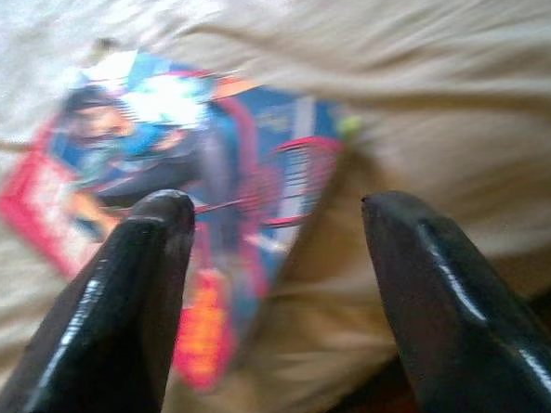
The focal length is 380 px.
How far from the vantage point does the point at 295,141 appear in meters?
0.18

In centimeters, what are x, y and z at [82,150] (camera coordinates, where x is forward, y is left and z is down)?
(25.0, 13.1, -3.8)

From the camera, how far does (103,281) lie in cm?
6.0

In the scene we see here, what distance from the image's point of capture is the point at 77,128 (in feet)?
0.86

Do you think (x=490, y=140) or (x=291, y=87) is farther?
(x=291, y=87)

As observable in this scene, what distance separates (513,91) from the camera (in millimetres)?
174

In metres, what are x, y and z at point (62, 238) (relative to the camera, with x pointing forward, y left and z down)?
(0.228, 0.131, 0.019)

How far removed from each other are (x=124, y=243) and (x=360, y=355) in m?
0.15

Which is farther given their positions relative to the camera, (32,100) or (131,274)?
(32,100)

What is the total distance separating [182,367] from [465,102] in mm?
183

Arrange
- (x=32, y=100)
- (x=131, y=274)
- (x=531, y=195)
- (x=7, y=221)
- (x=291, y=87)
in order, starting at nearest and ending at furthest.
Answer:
(x=131, y=274)
(x=531, y=195)
(x=291, y=87)
(x=7, y=221)
(x=32, y=100)

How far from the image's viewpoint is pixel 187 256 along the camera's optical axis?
9.3cm

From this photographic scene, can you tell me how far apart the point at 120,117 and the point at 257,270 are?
0.15 m

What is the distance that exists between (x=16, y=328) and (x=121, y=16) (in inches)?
10.18

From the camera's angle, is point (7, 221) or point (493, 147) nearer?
point (493, 147)

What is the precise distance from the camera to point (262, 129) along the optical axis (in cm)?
19.4

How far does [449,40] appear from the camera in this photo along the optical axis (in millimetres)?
193

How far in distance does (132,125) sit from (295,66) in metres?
0.11

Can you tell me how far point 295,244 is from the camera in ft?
0.56

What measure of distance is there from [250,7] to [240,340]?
22.4cm

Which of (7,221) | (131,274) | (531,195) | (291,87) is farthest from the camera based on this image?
(7,221)

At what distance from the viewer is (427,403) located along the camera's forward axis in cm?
7.2

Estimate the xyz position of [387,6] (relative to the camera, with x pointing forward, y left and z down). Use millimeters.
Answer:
(216, -66, -118)
